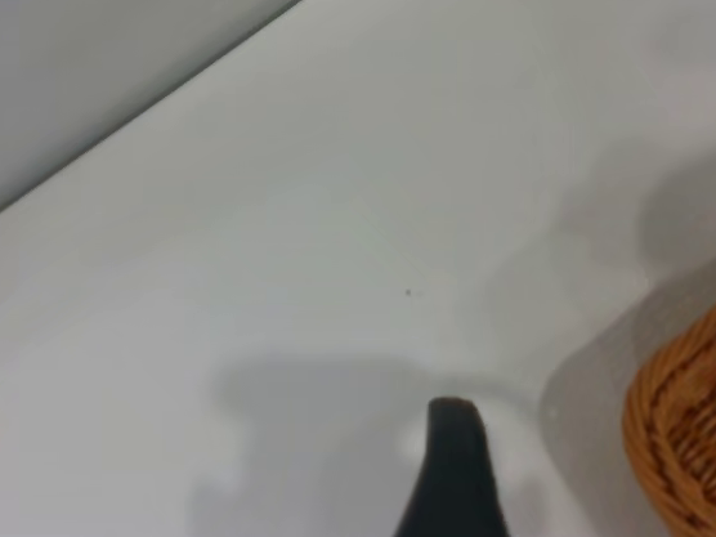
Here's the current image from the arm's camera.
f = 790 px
[request] What's the camera depth reading for the brown basket seen at x=703, y=446? In mm, please. Digits only.
[reply] 346
[request] Which object has the greater depth, pixel x=423, y=517 or pixel x=294, y=295?
[reply] pixel x=294, y=295
[request] Give me the direct distance from the brown basket seen at x=703, y=446 to pixel x=294, y=295. In mm, please. Digits only.
[reply] 199
[request] Distance of pixel x=206, y=388 from the lens? In mm, please. Digits only.
[reply] 385
[request] How far off is pixel x=206, y=403 from whoever took this picture? In mm, please. Digits only.
[reply] 383
[request] Tell me the distance between the camera and pixel x=504, y=223. In mm, please. Digits only.
[reply] 401
[request] Depth of pixel x=267, y=205 from the viewer? In mm, please. Digits only.
[reply] 403
[request] If I'm looking through this camera, how far away is pixel x=703, y=144? In mm, please. Digits only.
[reply] 410
